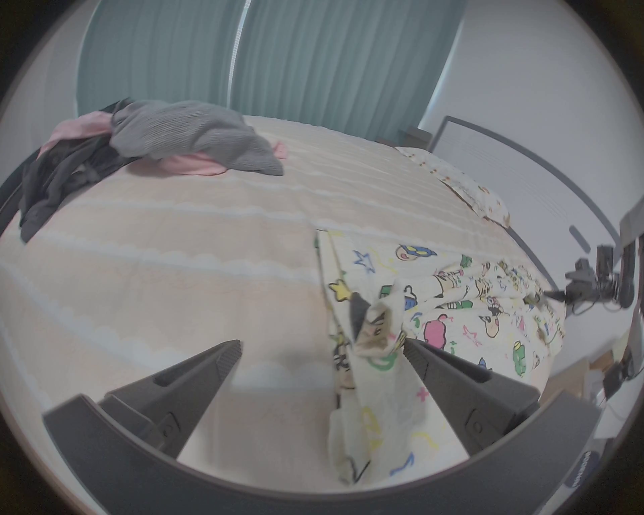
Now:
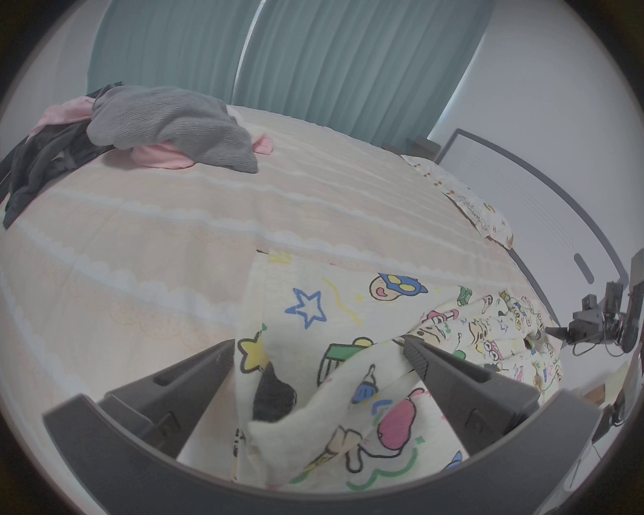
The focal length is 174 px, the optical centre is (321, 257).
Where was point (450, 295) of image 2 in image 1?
[455, 259]
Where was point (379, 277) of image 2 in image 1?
[401, 246]
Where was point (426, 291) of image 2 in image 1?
[435, 254]
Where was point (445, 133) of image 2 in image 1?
[435, 121]
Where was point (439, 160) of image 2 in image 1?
[432, 148]
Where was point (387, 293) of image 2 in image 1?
[408, 256]
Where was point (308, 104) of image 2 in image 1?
[300, 106]
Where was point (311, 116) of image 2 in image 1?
[305, 117]
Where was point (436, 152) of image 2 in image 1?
[428, 140]
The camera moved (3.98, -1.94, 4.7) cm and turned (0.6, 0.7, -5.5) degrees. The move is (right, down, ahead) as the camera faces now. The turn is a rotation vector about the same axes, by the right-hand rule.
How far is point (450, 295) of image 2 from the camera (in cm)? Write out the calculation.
In image 1: (455, 259)
Lens distortion: too large to triangulate
Depth: about 15.9 cm
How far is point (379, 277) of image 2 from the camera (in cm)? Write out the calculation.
In image 1: (401, 246)
Lens distortion: small
With the camera's turn undone = (401, 246) rotated by (-0.6, -0.7, 5.5) degrees = (399, 255)
Shift in y = 255 - 277 = -22 px
Pixels from centre = 255 - 257 = -2 px
Depth = (focal length * move down - pixels from centre * move ahead) / shift = (174 * (-1.94) - (-2) * 4.7) / (-22) = (-337.56 - (-9.4)) / (-22) = -328.16 / (-22) = 14.9 cm
